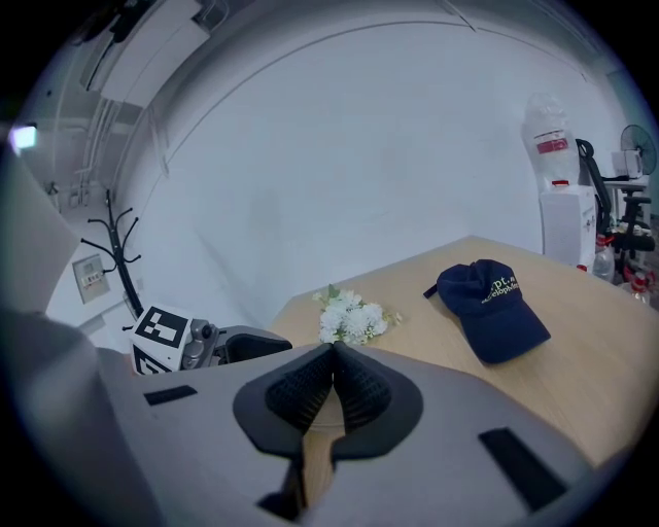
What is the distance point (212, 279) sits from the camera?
104.4cm

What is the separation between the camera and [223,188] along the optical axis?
0.818 m

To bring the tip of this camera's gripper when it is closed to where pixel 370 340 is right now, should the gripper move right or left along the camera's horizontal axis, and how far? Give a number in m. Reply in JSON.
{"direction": "right", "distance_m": 0.100}

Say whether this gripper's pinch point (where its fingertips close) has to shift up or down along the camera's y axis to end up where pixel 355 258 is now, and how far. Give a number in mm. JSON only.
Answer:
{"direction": "up", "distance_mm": 84}

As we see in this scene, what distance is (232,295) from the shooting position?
1.044m

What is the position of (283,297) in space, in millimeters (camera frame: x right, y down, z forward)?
(-293, 209, 958)

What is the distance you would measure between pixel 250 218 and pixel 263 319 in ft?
2.278

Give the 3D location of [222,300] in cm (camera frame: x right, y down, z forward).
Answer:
(-84.1, 27.7, 108.0)

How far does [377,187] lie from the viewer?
68.5 cm

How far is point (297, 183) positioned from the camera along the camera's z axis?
0.742 metres

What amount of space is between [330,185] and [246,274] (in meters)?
0.748

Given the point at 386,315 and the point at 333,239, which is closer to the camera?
the point at 386,315

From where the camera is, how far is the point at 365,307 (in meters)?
0.345

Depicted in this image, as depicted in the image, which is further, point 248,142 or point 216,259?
point 216,259

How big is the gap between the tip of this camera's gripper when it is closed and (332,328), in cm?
22.0

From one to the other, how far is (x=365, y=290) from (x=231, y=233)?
87.4 centimetres

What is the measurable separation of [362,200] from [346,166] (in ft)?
0.606

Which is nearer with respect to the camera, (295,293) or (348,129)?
(348,129)

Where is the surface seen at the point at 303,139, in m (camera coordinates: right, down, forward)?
(-0.137, -0.639, 0.671)

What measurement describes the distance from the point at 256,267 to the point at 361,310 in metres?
0.793

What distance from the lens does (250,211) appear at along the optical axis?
83.0cm

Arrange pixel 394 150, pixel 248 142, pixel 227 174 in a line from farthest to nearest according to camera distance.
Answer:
pixel 227 174 → pixel 248 142 → pixel 394 150

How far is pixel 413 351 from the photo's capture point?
0.856 feet

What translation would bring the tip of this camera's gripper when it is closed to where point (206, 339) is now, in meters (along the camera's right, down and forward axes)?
(-0.153, 0.043, 0.055)

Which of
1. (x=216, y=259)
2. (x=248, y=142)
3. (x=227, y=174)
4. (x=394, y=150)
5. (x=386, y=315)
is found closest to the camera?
(x=386, y=315)

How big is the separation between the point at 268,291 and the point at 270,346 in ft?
2.660

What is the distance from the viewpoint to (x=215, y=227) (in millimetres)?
908
